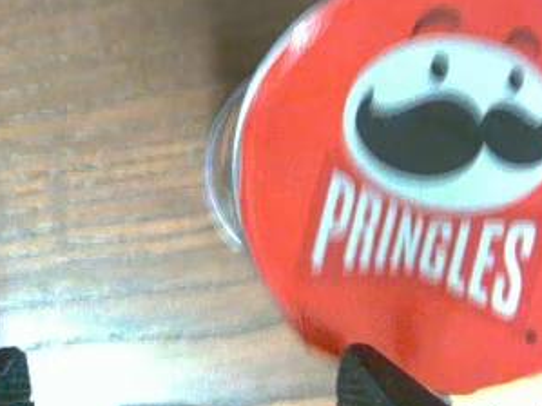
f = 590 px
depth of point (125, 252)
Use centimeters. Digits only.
19.2
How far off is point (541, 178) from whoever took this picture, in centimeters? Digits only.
10.5
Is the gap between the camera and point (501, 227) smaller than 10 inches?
Yes.
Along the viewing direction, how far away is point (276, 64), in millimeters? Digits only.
97
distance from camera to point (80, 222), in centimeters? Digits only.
18.9
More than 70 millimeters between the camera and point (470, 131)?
Yes.
